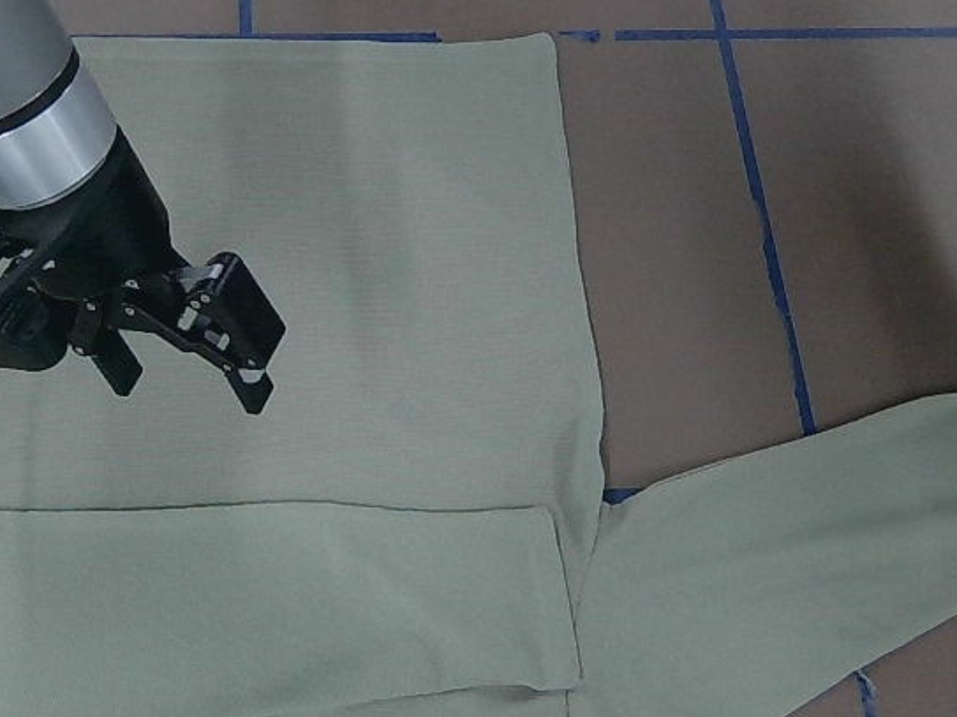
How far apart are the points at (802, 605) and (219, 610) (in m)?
0.390
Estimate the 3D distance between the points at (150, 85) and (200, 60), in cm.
4.5
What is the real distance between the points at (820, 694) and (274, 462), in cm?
39.1
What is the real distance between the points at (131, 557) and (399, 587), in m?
0.179
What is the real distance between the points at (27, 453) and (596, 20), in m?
0.584
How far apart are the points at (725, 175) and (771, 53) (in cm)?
13.3
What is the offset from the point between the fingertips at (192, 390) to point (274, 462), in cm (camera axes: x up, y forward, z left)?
-5.5, 15.2, -3.8
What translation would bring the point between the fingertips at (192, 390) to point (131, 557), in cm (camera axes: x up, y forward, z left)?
-11.5, 11.7, 5.5
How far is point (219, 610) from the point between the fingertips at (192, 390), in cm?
18.5
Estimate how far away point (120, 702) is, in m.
0.772
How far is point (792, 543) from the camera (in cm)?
83.0
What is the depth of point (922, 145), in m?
0.984
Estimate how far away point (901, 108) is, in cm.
100.7
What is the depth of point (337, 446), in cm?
85.1
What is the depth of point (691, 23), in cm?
102.3
